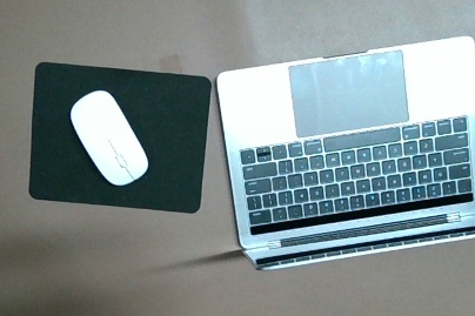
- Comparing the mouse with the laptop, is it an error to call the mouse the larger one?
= yes
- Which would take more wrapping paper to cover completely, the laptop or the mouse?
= the laptop
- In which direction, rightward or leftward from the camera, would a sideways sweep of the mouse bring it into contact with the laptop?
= rightward
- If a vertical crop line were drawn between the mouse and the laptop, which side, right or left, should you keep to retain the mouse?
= left
